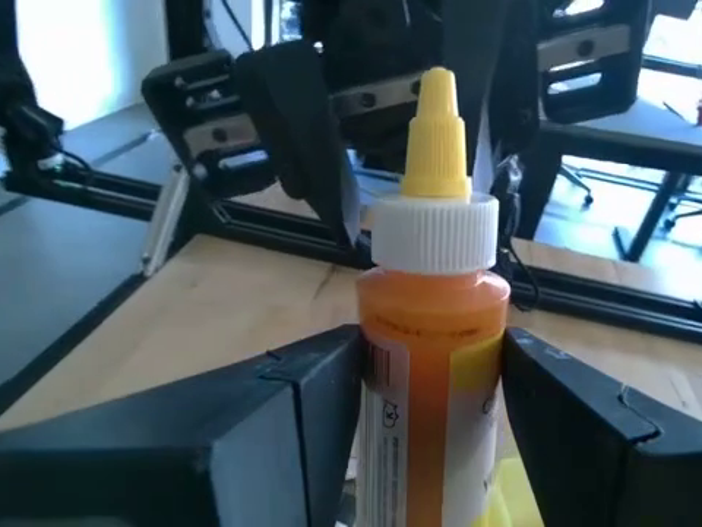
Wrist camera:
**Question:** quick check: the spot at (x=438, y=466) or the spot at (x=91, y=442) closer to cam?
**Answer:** The spot at (x=91, y=442).

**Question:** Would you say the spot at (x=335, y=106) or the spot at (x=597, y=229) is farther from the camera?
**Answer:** The spot at (x=597, y=229).

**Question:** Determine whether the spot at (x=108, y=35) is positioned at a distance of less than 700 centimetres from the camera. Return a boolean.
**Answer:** True

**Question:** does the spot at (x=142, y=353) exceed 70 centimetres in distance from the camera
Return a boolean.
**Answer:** False

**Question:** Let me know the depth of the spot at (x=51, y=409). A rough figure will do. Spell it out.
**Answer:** Forty-one centimetres.

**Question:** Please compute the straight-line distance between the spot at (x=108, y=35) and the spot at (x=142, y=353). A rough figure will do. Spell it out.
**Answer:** Three hundred fifty-seven centimetres.

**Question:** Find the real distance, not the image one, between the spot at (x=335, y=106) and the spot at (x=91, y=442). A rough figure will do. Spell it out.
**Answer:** Fifteen centimetres.

